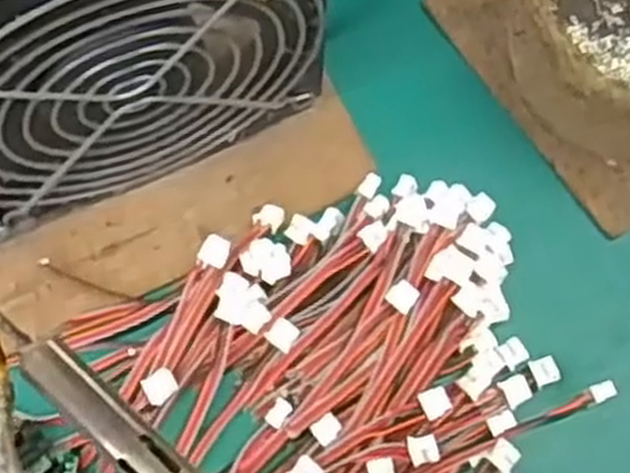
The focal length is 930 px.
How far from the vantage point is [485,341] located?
0.294 meters

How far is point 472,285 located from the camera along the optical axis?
277 millimetres

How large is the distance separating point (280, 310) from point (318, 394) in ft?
0.090

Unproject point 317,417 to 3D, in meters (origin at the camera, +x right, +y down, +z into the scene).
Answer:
(0.001, 0.052, 0.280)

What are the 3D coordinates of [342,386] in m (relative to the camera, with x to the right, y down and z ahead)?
(0.008, 0.043, 0.282)

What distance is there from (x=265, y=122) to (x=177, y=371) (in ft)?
0.287

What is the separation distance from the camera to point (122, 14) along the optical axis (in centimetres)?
22.8

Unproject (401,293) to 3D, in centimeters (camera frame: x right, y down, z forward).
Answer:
(2.6, 1.7, 27.7)

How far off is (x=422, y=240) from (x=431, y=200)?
0.016 metres

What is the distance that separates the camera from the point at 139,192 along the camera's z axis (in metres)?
0.311

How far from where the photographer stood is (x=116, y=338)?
0.294m

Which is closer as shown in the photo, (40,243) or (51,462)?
(51,462)

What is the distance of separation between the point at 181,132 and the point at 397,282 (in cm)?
8.0

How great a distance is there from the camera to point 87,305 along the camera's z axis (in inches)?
11.79

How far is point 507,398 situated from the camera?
280mm

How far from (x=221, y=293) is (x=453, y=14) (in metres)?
0.134

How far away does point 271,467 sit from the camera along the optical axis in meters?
0.280

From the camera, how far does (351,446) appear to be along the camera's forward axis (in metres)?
0.280

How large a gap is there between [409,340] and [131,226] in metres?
0.098
